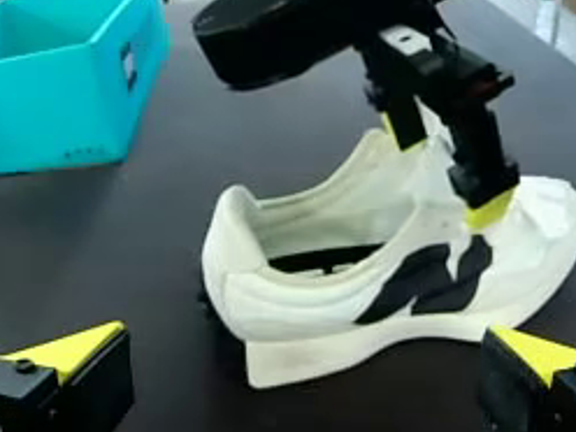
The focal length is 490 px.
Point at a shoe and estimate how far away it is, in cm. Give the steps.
Position in the image: (330, 240)
Endpoints: (370, 134), (415, 338)
Size in pixels = √((415 - 370)² + (338 - 134)²) = 209 px
Real size ≈ 13.4 cm
Distance = focal length · real size / size in pixels = 490 · 13.4 / 209 = 31.4 cm
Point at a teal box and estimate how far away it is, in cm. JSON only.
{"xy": [42, 82], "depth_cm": 45.0}
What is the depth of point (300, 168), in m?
0.489
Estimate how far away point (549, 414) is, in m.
0.068
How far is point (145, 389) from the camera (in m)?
0.283
